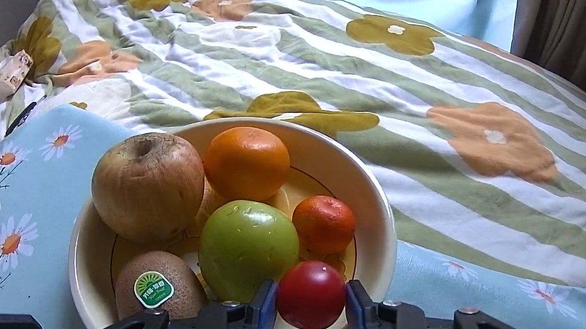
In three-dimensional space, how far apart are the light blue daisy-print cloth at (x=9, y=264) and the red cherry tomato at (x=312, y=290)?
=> 0.251 metres
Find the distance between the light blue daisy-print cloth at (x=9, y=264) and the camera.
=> 0.203 metres
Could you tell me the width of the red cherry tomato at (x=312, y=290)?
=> 0.029 metres
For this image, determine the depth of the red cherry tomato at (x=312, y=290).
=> 0.139 metres
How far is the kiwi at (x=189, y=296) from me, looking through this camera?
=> 0.164 metres
